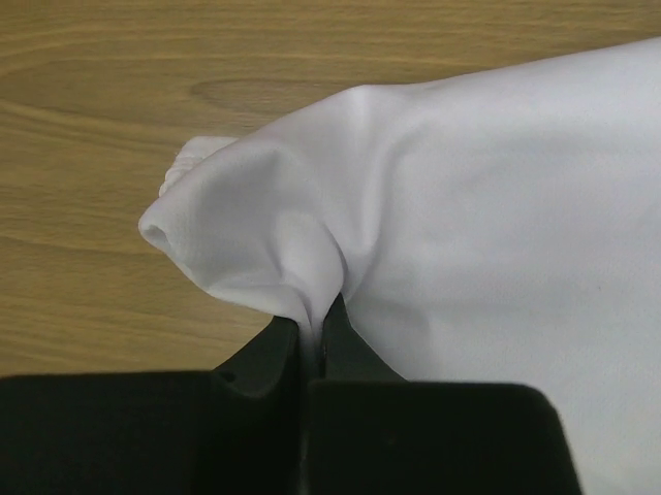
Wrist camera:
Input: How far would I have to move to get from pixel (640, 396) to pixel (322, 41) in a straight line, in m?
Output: Around 0.168 m
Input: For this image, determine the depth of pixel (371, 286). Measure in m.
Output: Around 0.147 m
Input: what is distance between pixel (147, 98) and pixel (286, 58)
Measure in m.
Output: Around 0.060 m
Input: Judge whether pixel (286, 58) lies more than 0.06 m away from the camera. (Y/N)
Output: Y
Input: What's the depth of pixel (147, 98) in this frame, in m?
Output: Around 0.161 m
